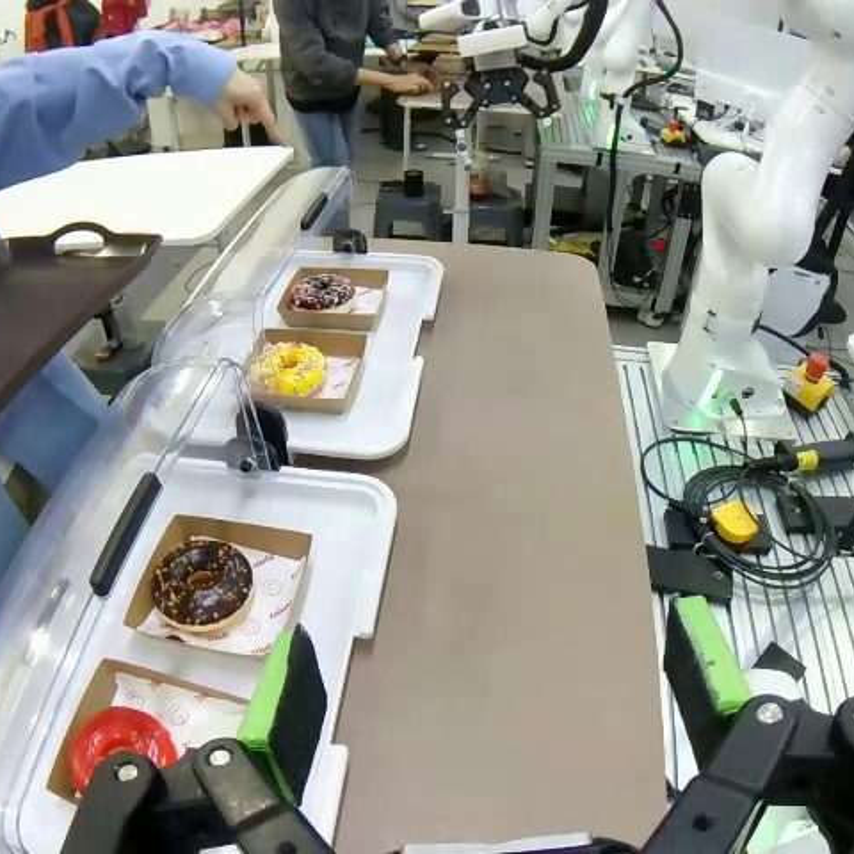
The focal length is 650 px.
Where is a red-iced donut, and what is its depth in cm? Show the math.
Location: (319, 292)
Opposite edges: (293, 294), (355, 288)
Size in pixels = √((355 − 293)² + (294 − 288)²) = 62 px
Actual size ≈ 8.8 cm
Distance = focal length × actual size ÷ size in pixels = 650 × 8.8 ÷ 62 = 92.3 cm
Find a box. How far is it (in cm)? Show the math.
Location: (374, 280)
Opposite edges: (282, 294), (385, 300)
Size in pixels = √((385 − 282)² + (300 − 294)²) = 103 px
Actual size ≈ 14.9 cm
Distance = focal length × actual size ÷ size in pixels = 650 × 14.9 ÷ 103 = 94.0 cm
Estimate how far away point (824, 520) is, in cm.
79.7
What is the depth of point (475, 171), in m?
2.424
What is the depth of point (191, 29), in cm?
322.0
